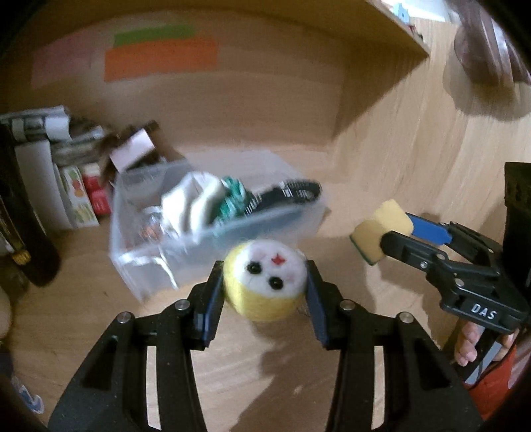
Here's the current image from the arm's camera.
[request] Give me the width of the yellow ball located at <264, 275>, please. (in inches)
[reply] 1.6
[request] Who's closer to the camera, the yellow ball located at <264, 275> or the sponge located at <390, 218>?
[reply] yellow ball
